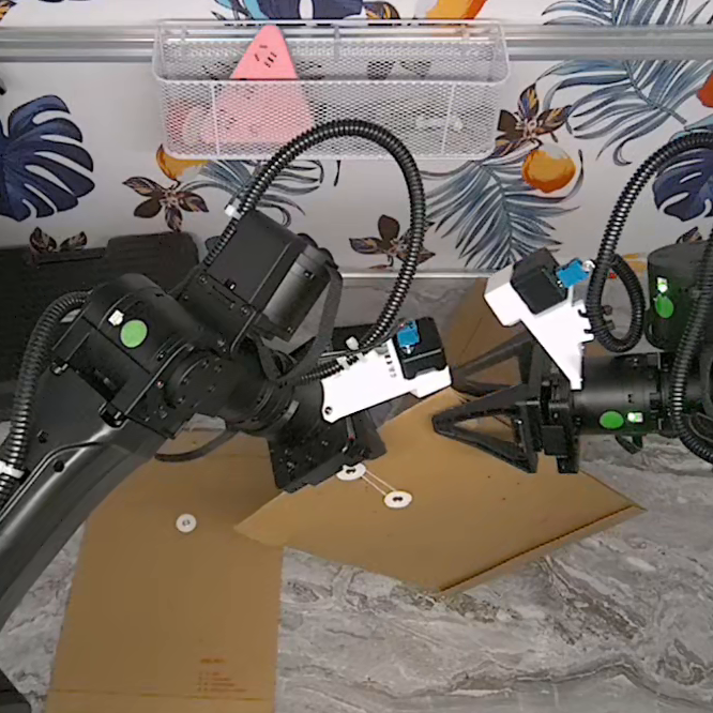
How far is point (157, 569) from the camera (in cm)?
93.7
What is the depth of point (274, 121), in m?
0.90
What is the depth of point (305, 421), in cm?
54.1
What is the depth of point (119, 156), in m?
1.12
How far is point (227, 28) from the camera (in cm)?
95.4
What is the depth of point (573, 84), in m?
1.02
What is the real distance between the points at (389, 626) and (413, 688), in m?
0.07
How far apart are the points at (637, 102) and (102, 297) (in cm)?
87.1
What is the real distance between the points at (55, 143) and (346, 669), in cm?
77.7
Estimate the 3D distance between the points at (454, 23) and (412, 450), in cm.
57.2
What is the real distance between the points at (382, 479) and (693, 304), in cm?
27.7
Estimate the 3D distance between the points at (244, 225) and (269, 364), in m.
0.09
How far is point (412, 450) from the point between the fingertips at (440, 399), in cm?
4.7
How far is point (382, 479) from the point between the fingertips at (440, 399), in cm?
9.0
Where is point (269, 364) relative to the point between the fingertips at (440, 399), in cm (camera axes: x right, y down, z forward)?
-12.9, -2.7, -10.5
